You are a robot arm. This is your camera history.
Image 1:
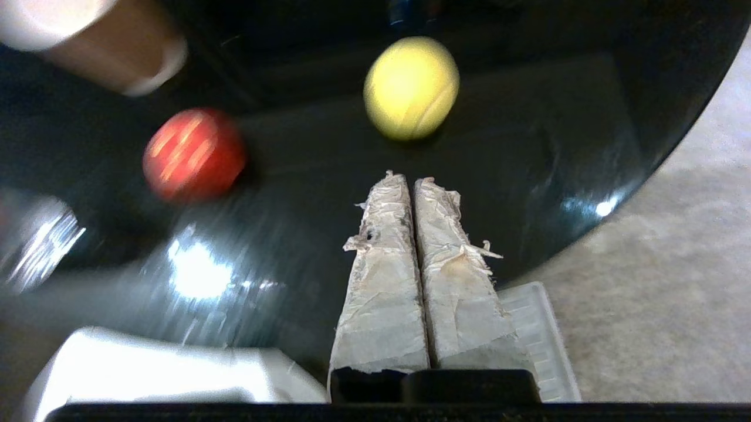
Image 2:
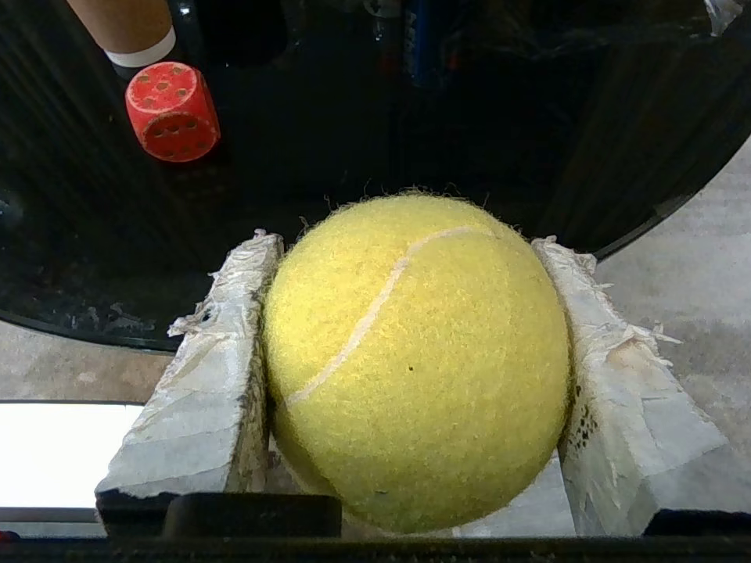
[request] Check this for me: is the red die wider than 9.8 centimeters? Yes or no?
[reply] No
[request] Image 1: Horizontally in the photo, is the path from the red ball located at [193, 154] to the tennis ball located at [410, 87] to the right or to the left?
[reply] Right
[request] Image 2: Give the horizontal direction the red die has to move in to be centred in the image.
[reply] Right
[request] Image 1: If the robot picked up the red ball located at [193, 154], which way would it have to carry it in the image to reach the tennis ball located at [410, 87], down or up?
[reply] Up
